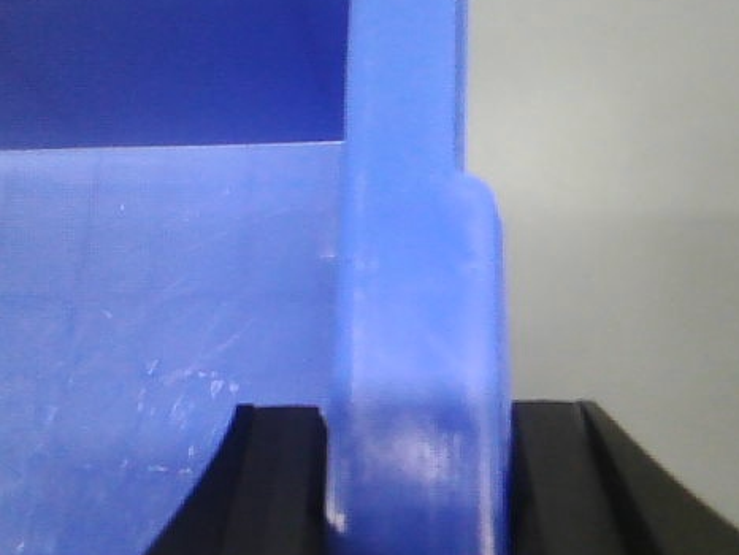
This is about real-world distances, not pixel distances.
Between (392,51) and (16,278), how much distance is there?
235mm

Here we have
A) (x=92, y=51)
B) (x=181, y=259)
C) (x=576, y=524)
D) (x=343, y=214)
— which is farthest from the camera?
(x=181, y=259)

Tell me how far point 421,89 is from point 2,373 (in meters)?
0.24

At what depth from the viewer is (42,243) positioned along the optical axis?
0.994 ft

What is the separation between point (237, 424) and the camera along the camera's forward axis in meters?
0.11

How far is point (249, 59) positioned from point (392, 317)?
6.74 inches

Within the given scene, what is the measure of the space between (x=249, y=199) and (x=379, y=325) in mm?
207

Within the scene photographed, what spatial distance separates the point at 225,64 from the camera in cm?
25.2

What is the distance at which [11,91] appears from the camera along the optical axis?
0.890 ft

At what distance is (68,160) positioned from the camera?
0.31 metres

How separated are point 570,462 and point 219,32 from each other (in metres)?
0.18

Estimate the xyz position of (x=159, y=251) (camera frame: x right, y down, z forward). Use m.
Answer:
(-0.078, -0.010, 0.295)

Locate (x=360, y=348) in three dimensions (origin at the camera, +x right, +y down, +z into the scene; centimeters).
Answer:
(-0.1, 0.9, 9.9)

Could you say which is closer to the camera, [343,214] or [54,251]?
[343,214]

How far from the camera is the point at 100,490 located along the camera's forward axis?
0.898 feet

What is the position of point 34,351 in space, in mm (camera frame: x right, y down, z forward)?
(-121, 26, 290)

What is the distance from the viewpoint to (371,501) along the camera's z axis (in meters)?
0.10

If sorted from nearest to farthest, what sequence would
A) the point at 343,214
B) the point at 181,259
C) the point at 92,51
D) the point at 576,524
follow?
1. the point at 576,524
2. the point at 343,214
3. the point at 92,51
4. the point at 181,259

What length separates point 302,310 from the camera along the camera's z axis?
0.919 ft

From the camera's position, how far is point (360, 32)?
0.368 ft

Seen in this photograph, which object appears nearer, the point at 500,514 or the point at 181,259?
the point at 500,514

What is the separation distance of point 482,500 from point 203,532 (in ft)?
0.11

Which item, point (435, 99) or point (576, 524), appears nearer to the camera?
point (576, 524)
